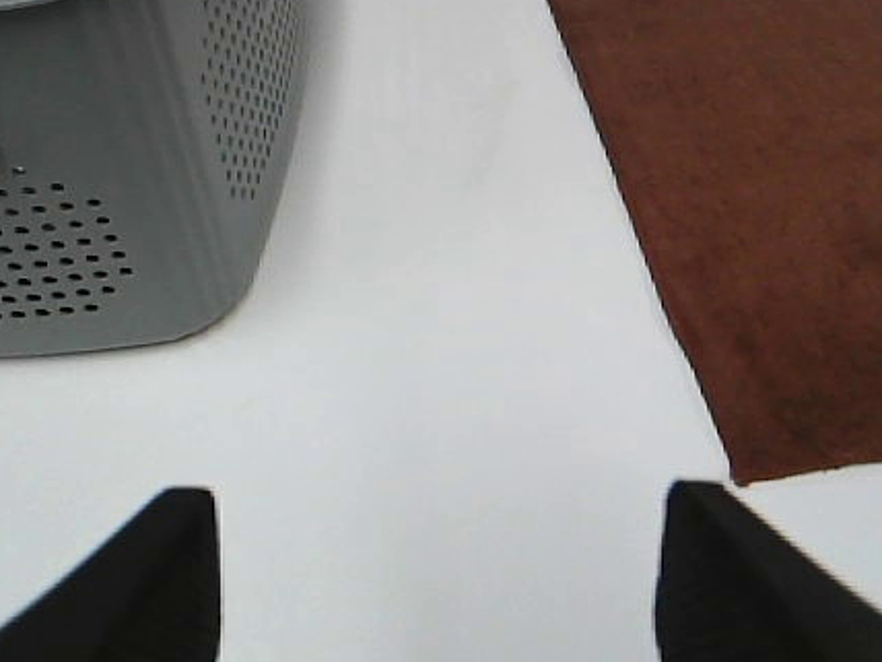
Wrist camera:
In the tool frame, the basket at (120, 93) is offset from the fingertips by 11 cm to the left, 1 cm up and 26 cm forward.
